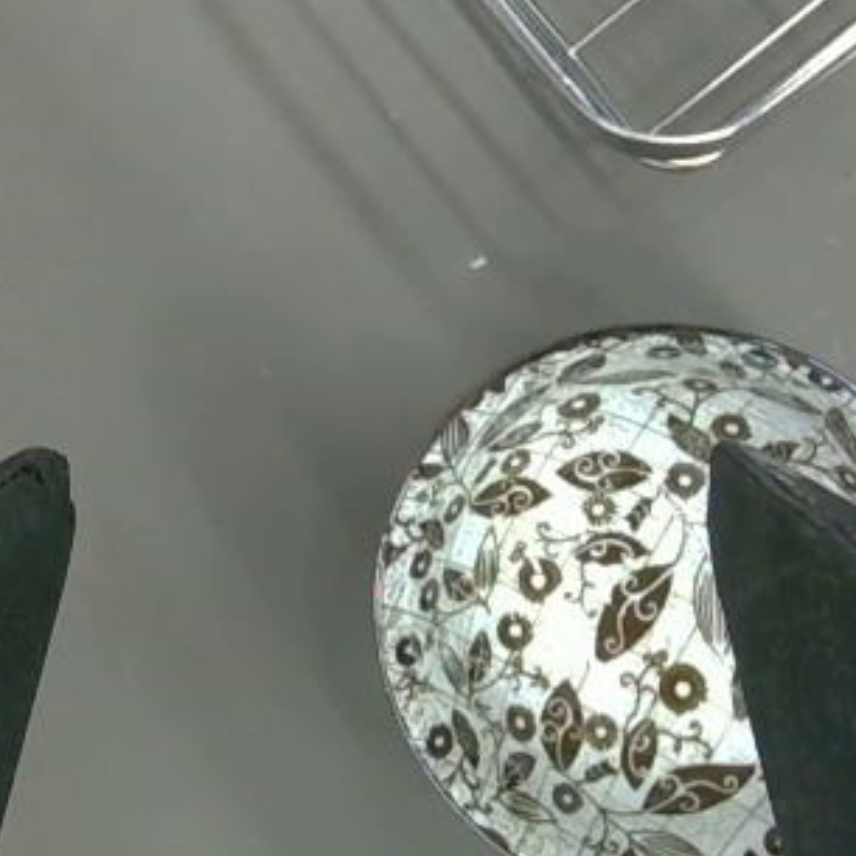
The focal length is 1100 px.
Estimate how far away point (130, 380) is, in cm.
32.5
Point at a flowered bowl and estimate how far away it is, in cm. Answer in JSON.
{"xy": [565, 691], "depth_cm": 25.5}
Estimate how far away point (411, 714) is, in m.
0.228
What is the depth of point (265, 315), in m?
0.317
